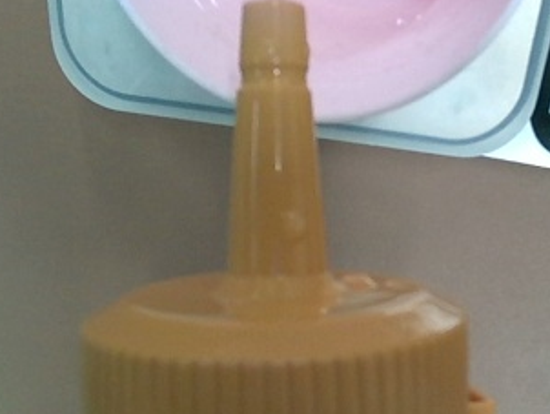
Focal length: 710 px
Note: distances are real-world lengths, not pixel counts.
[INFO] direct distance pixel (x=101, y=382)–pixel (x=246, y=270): 1.1 inches
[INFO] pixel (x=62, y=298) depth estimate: 12.4 inches
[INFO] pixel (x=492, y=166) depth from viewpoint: 9.7 inches
